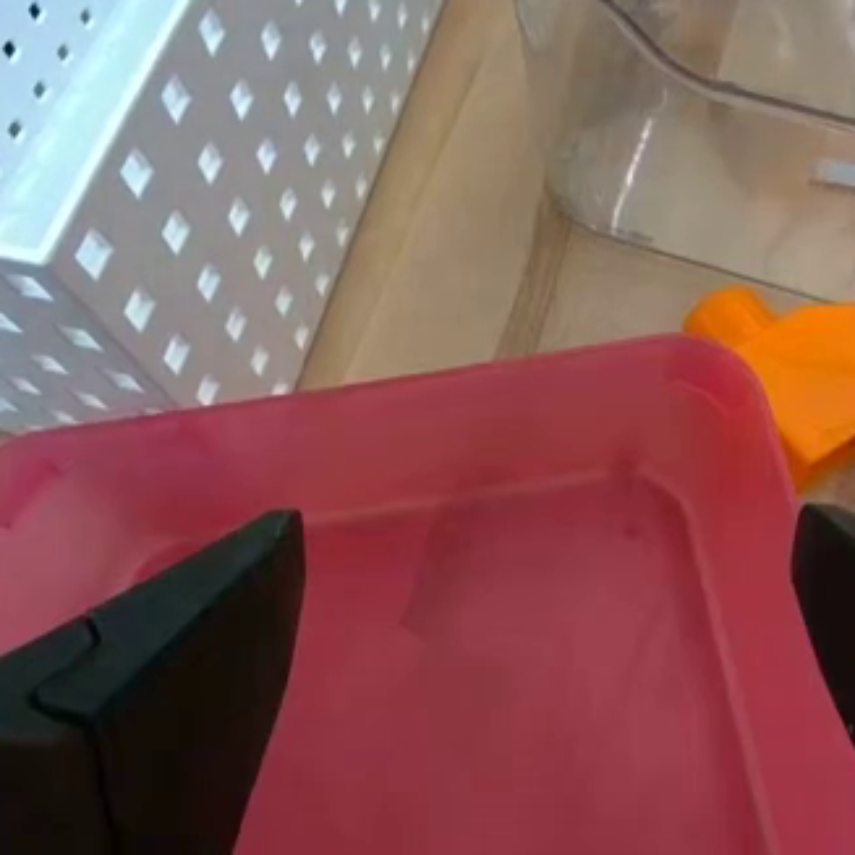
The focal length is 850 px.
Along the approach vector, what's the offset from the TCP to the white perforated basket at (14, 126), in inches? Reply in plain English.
To be level with the white perforated basket at (14, 126), the gripper must still advance 9.1 inches.

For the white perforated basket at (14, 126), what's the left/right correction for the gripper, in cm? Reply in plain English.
To line the gripper up with the white perforated basket at (14, 126), it needs to move 18.4 centimetres to the left.

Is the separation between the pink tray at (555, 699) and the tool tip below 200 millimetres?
Yes

